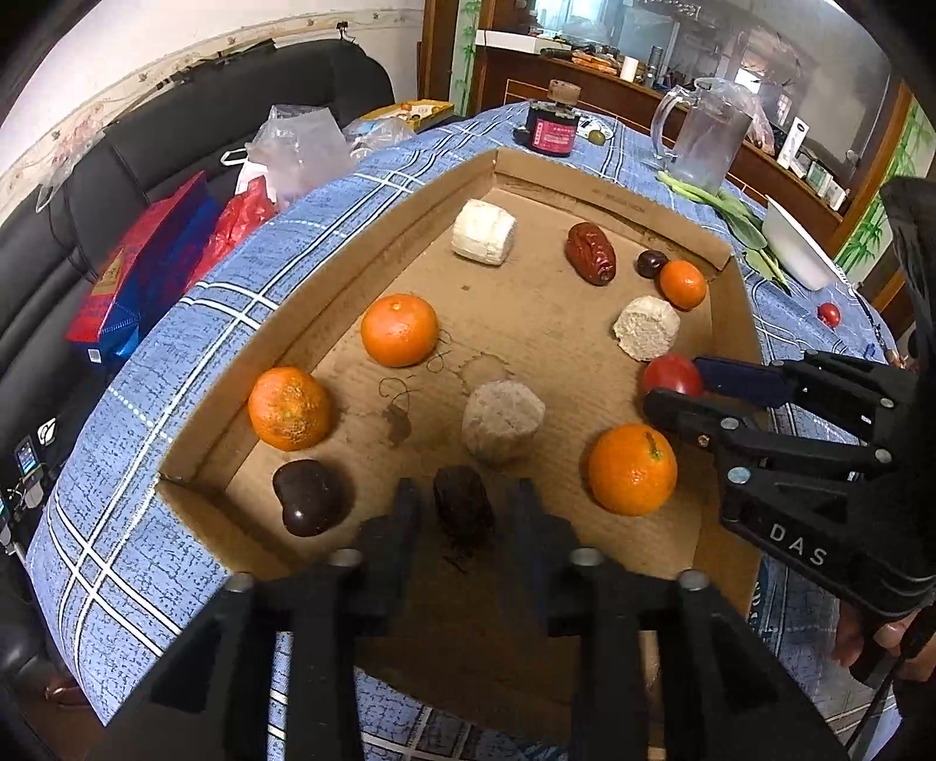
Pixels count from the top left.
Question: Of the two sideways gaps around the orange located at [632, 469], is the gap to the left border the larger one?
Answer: yes

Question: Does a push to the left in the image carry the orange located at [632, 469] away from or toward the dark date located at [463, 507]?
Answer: toward

